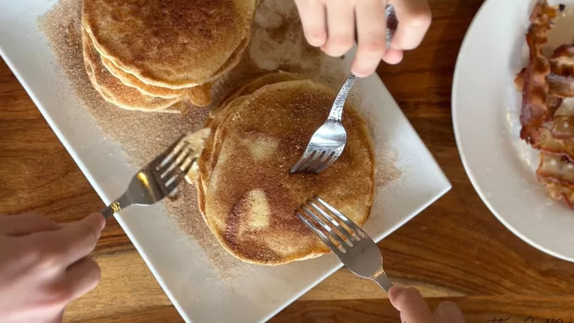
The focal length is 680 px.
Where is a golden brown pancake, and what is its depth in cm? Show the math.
Location: (266, 178)
Edges: (231, 253), (331, 90)
Span in pixels = sqrt((331 - 231)^2 + (253 - 90)^2) = 191 px
Actual span ≈ 14.5 cm
Depth = focal length * actual span / span in pixels = 680 * 14.5 / 191 = 51.6 cm
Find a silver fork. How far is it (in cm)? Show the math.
Location: (333, 125)
Edges: (308, 172), (393, 7)
Span in pixels = sqrt((393 - 308)^2 + (172 - 7)^2) = 186 px
Actual span ≈ 13.9 cm
Depth = focal length * actual span / span in pixels = 680 * 13.9 / 186 = 50.8 cm
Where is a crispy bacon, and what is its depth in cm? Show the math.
Location: (536, 72)
Edges: (530, 140), (545, 1)
Span in pixels = sqrt((545 - 530)^2 + (140 - 1)^2) = 140 px
Actual span ≈ 11.2 cm
Depth = focal length * actual span / span in pixels = 680 * 11.2 / 140 = 54.4 cm
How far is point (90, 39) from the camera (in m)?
0.515
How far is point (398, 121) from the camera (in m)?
0.548
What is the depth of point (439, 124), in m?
0.563
